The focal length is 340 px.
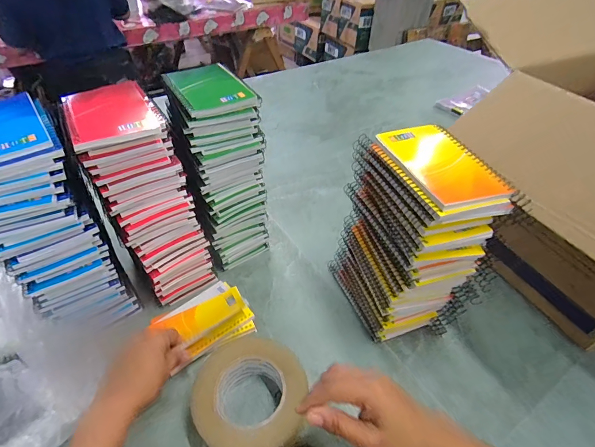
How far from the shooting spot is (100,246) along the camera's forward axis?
420 millimetres

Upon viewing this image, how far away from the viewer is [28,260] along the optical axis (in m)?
0.374

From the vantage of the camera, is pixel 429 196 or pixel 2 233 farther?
pixel 2 233

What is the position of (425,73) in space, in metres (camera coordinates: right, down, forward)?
(0.432, -0.506, 1.150)

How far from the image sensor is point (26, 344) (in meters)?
0.403

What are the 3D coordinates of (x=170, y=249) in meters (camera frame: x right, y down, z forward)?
(-0.176, 0.036, 0.473)

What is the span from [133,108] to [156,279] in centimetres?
23.0

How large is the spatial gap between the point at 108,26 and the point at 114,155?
4.679 feet

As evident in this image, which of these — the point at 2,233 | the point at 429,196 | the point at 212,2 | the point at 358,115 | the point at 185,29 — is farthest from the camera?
the point at 212,2

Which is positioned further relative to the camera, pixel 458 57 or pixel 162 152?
pixel 458 57

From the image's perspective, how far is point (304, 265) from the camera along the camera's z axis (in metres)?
0.581

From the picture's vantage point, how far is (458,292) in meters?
0.426

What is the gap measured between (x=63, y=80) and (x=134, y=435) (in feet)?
5.160

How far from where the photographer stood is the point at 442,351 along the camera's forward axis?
47.6cm

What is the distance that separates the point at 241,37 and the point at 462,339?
8.222 ft

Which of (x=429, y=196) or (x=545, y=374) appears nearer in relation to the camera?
(x=429, y=196)

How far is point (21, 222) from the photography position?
13.70 inches

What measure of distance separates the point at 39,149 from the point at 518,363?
2.059 feet

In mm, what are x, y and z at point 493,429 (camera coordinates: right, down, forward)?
(234, 245, 406)

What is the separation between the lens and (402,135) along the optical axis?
386 mm

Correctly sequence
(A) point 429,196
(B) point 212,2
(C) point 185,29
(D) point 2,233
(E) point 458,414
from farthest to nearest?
(B) point 212,2
(C) point 185,29
(E) point 458,414
(D) point 2,233
(A) point 429,196

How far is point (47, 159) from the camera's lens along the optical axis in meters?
0.332

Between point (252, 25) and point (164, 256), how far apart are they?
1925 mm
